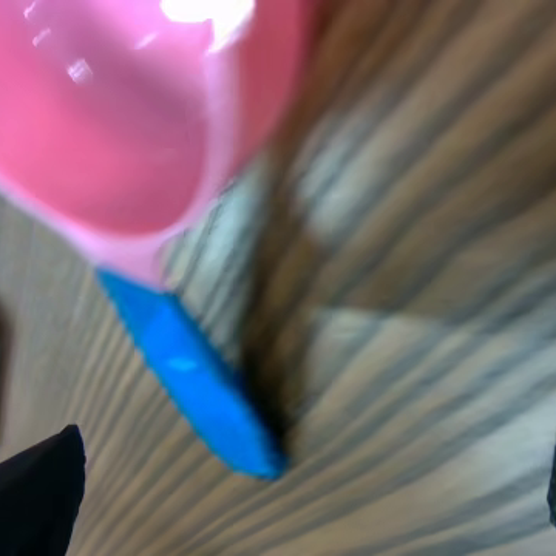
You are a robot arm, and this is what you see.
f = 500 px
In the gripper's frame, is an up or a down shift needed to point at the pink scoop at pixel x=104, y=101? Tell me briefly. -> You'd move up.
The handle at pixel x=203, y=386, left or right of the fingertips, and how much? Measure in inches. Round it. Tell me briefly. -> For the handle at pixel x=203, y=386: 1 inch left.
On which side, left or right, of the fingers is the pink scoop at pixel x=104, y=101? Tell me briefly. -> Left, I think.
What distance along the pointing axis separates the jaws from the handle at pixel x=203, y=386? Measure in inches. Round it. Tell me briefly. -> About 1 inch.
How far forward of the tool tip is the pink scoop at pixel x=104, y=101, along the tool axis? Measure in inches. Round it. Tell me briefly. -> 1 inch or so.
